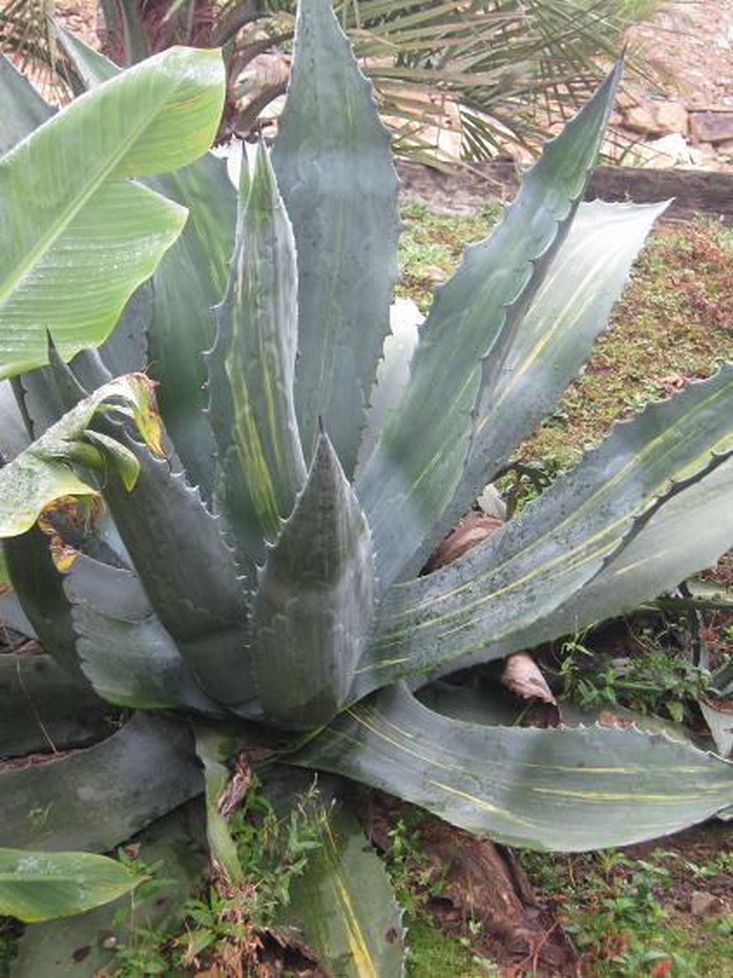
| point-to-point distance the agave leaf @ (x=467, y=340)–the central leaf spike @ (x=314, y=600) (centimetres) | 68 |
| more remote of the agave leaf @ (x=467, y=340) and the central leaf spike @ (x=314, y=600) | agave leaf |
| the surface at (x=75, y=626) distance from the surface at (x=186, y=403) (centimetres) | 51 |
